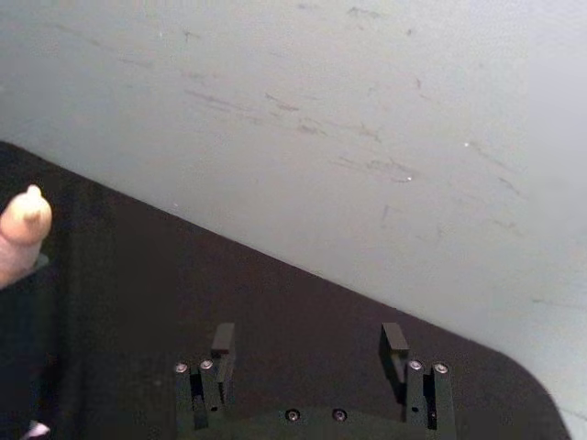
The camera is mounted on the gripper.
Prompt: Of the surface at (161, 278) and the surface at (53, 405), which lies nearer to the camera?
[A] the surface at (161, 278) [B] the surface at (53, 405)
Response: [B] the surface at (53, 405)

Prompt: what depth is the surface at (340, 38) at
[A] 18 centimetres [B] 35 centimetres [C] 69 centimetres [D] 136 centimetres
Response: [B] 35 centimetres

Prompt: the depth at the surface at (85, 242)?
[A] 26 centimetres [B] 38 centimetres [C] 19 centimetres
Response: [B] 38 centimetres

